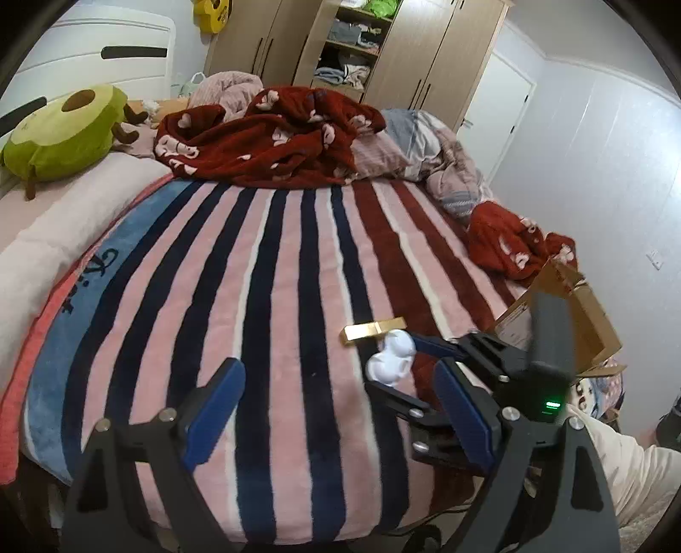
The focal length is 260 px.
Range to the gold rectangular box at (x=373, y=332)? Answer in a sentence. The depth is 32 centimetres.
Taking depth into account, what's the distance between point (x=310, y=91) and the gold rectangular box at (x=373, y=332)? Answer in a sentence. It comes to 71 centimetres.
Give me the range from the camera to point (x=310, y=91). Tell me briefly. 61 centimetres, roughly.
